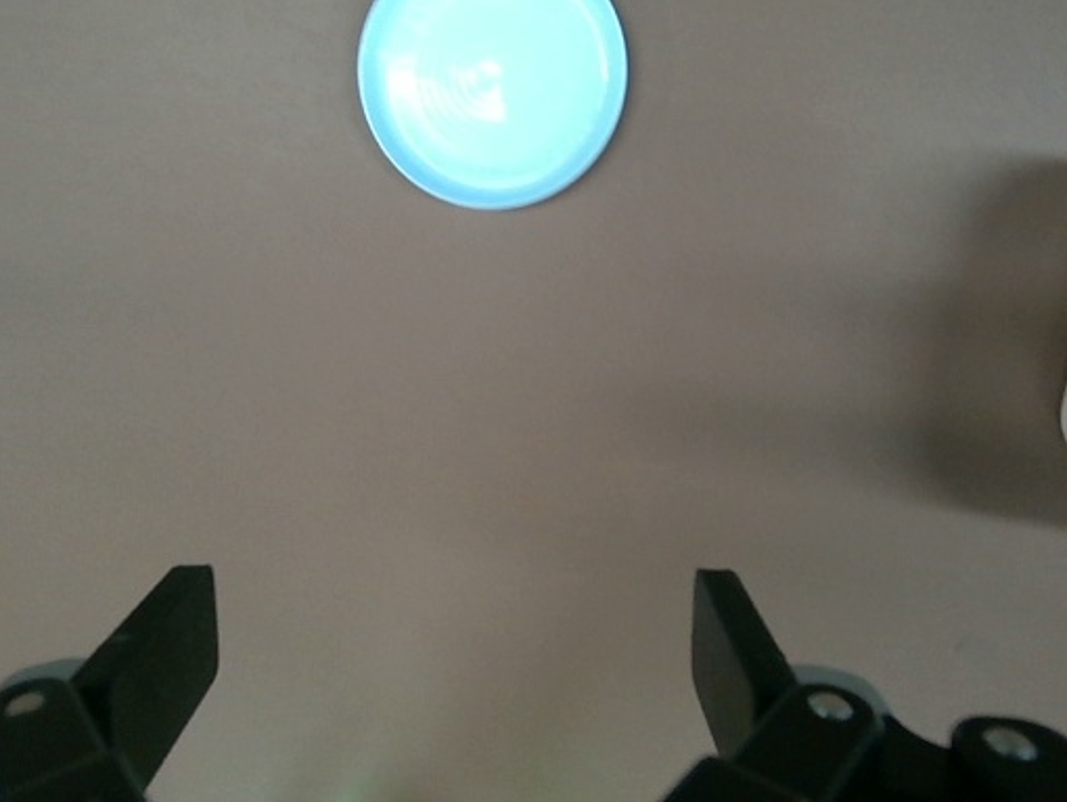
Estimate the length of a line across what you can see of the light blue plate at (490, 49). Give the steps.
True size ≈ 18.6 cm
Edge pixels: (358, 69), (626, 69)
Size in the image = 626 - 358 = 268 px
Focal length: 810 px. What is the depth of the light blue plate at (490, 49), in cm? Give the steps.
Distance = focal length × true size / size in the image = 810 × 18.6 / 268 = 56.2 cm
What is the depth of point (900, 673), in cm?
61.9
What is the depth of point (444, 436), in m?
0.626
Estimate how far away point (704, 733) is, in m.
0.646
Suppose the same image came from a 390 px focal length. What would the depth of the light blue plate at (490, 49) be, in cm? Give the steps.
Distance = focal length × true size / size in the image = 390 × 18.6 / 268 = 27.1 cm
